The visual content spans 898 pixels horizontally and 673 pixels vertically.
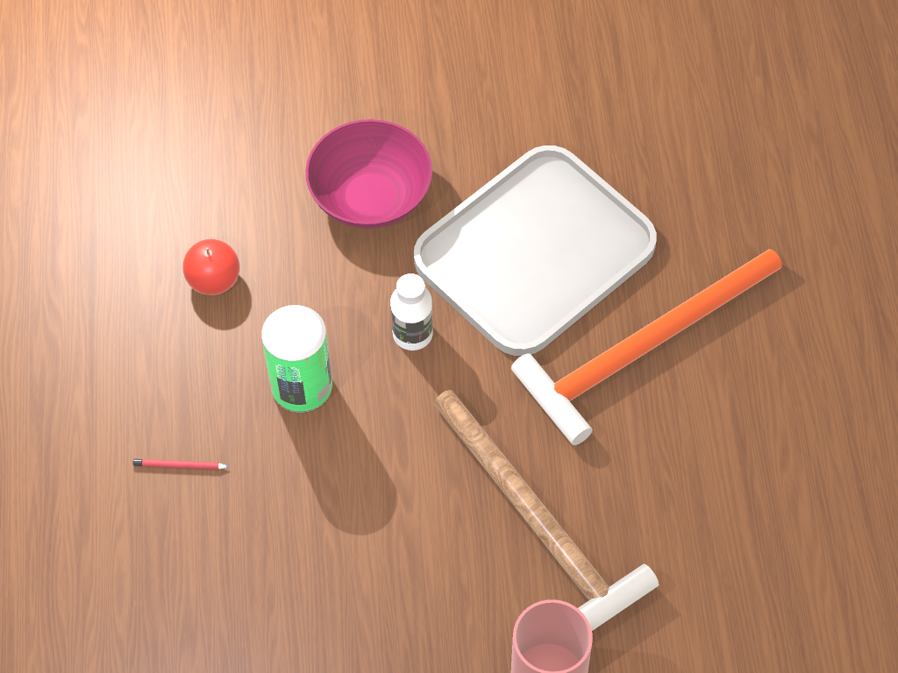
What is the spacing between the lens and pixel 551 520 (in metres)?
2.040

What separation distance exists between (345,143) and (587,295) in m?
0.330

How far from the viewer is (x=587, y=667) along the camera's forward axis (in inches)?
75.61

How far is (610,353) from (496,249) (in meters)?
0.191

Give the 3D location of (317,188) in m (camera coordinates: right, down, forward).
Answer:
(-0.148, -0.166, 2.240)

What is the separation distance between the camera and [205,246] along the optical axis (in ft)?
7.120

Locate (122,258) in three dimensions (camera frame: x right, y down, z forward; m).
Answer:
(-0.366, -0.088, 2.230)

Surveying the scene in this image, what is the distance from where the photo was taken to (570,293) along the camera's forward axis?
2199 millimetres

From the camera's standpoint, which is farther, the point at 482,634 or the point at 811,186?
the point at 811,186

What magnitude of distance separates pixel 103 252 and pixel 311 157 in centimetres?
25.7

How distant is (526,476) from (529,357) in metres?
0.131

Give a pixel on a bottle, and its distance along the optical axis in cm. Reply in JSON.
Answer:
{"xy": [411, 313], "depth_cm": 210.4}

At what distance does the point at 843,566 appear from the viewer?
2.038 metres

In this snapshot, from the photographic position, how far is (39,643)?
2.004 m

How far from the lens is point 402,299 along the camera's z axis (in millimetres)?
2093

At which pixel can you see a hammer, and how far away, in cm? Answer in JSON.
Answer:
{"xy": [632, 348], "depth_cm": 213.9}

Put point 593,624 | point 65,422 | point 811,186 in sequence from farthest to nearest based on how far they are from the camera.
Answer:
point 811,186 → point 65,422 → point 593,624

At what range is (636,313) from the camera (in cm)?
218.9

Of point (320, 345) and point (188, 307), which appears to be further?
point (188, 307)
